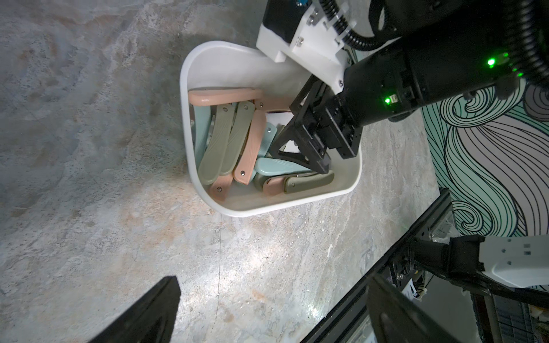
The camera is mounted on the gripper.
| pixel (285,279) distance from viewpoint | 0.28 m |
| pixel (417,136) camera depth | 0.54 m |
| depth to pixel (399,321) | 0.07 m |
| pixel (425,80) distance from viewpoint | 0.15 m |
